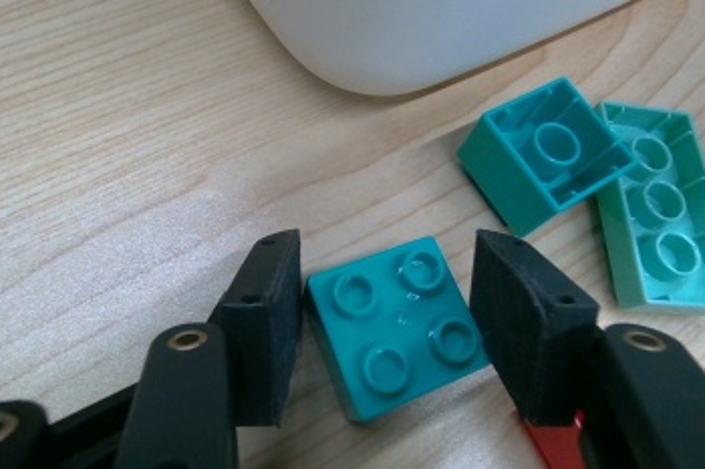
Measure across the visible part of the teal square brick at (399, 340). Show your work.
True size: about 3.5 cm
Edges: (368, 254), (418, 394)
Size in pixels = sqrt((418 - 368)^2 + (394 - 254)^2) = 149 px
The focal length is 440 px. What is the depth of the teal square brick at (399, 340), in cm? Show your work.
Depth = focal length * true size / size in pixels = 440 * 3.5 / 149 = 10.3 cm
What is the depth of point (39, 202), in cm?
10.9
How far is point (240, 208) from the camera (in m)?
0.117
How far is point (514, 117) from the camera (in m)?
0.121
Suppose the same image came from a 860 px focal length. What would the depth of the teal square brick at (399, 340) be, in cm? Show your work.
Depth = focal length * true size / size in pixels = 860 * 3.5 / 149 = 20.2 cm
